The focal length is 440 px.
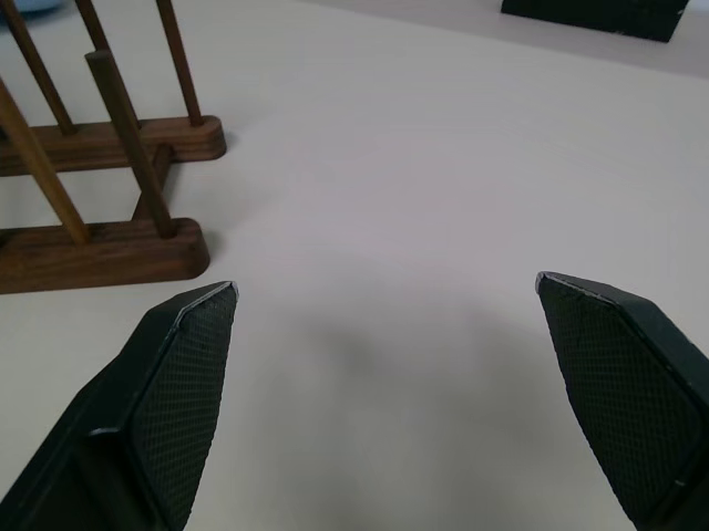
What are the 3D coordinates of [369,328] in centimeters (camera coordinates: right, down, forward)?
(0.8, 2.4, 17.1)

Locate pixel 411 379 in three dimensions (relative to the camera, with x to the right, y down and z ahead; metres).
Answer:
(0.023, 0.041, 0.155)

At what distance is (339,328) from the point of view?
171 mm

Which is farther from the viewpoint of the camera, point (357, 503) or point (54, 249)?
point (54, 249)

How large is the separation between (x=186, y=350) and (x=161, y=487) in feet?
0.07

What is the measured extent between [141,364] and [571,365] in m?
0.08

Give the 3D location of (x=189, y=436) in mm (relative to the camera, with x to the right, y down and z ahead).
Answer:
(-27, 29, 73)

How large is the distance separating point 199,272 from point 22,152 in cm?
8.2

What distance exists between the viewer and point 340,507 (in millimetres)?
121

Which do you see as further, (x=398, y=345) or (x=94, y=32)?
(x=94, y=32)

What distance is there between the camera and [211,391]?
3.32 inches

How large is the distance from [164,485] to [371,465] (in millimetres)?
81

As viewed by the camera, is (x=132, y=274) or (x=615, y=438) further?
(x=132, y=274)

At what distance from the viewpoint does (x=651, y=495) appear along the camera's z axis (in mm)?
65

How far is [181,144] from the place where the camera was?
0.871 feet

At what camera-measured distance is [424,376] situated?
155mm

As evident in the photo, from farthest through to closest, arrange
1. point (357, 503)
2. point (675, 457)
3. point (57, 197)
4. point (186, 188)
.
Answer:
point (186, 188) > point (57, 197) > point (357, 503) > point (675, 457)

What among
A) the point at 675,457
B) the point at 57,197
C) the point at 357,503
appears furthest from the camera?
the point at 57,197

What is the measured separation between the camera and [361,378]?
156 mm

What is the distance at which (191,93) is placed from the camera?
255 mm

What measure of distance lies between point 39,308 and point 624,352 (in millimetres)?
221

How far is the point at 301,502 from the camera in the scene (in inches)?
4.68

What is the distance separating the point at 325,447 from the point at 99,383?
0.09 metres
